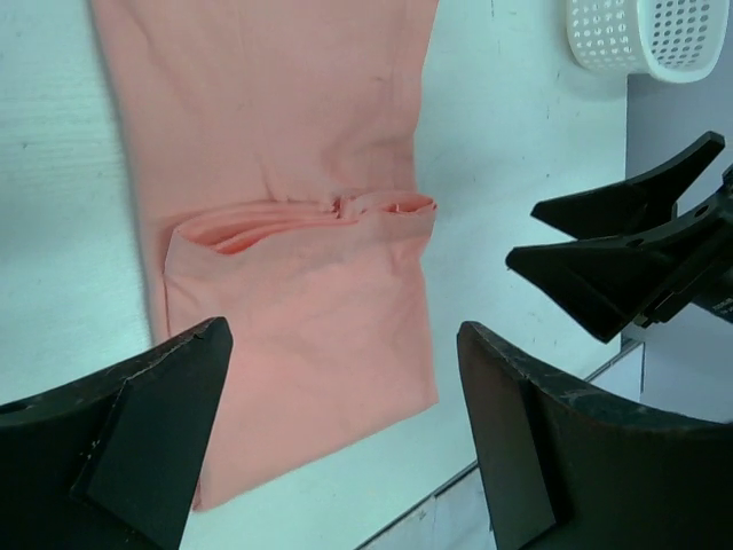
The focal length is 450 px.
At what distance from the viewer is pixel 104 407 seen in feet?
0.26

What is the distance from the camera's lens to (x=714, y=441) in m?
0.04

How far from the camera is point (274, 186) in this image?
30.9 cm

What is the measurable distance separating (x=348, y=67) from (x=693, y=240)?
249mm

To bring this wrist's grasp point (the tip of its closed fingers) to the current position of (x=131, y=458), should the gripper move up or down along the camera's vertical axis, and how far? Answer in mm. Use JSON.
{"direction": "down", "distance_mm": 18}

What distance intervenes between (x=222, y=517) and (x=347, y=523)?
0.421 feet

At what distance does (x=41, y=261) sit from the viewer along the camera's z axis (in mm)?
241

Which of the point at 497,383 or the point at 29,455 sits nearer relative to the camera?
the point at 29,455

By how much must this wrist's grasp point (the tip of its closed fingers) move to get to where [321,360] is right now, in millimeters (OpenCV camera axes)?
(-24, 48, 212)

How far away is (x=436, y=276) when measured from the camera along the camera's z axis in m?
0.43

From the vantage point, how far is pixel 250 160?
11.75 inches

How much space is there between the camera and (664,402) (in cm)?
74.4

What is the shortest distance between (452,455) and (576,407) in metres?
0.45

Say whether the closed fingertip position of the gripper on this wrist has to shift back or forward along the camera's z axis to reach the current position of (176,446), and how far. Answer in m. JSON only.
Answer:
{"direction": "back", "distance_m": 0.040}

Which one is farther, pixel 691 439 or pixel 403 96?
pixel 403 96

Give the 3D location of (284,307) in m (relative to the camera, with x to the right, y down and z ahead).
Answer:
(-0.054, 0.021, 0.335)

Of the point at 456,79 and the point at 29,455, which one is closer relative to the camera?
the point at 29,455

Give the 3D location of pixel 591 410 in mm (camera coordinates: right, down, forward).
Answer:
(39, 22, 74)

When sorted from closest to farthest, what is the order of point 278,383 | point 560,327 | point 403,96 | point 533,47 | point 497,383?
point 497,383, point 278,383, point 403,96, point 533,47, point 560,327

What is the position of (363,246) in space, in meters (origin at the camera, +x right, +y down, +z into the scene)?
(0.005, -0.026, 0.364)

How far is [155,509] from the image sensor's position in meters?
0.10

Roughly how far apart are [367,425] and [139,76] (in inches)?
11.80

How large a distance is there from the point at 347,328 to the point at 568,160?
1.158 feet

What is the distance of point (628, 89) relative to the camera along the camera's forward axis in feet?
2.06

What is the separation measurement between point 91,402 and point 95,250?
0.684ft

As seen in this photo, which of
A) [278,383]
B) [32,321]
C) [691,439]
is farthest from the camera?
[278,383]

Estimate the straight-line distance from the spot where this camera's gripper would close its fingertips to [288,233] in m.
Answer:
0.17
